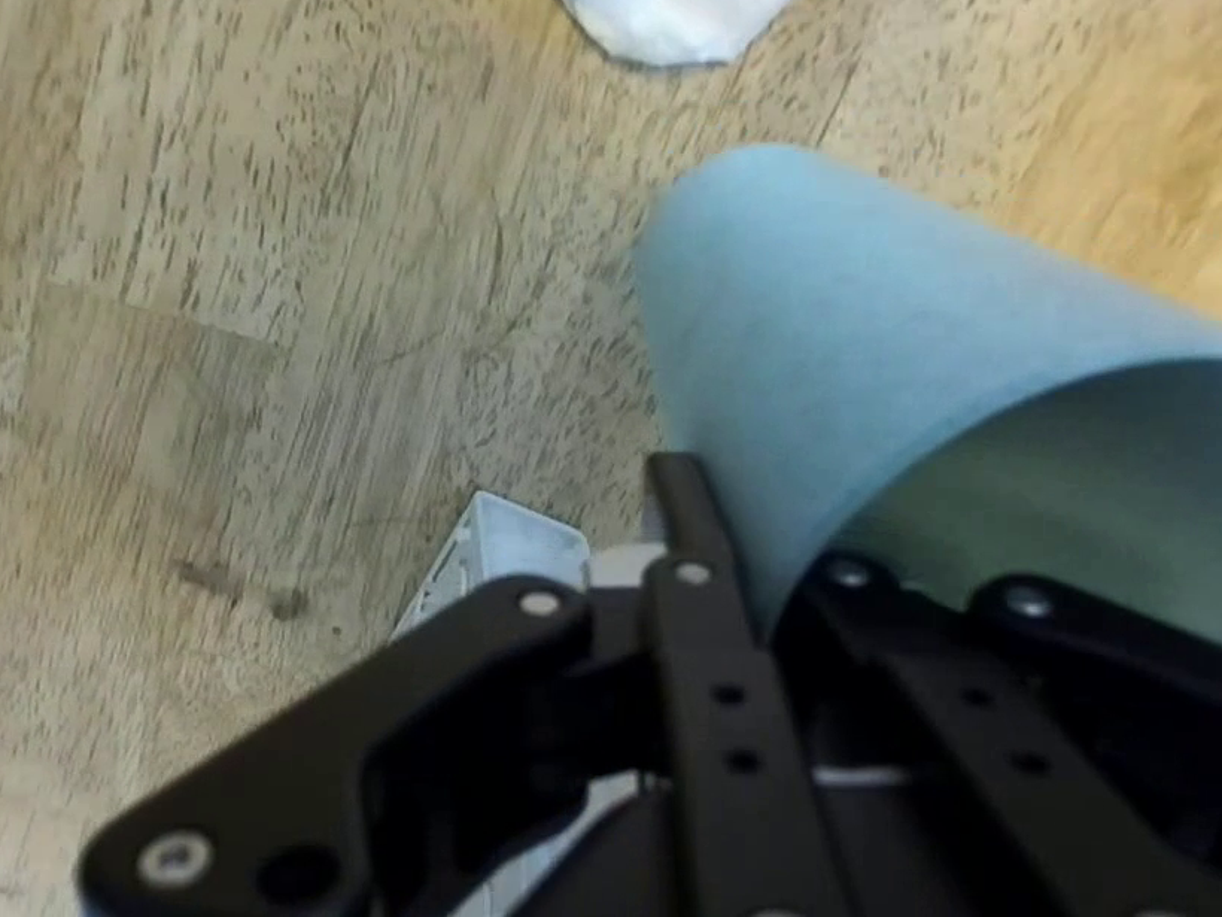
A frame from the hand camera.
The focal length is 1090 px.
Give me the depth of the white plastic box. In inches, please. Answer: Roughly 12.7 in.
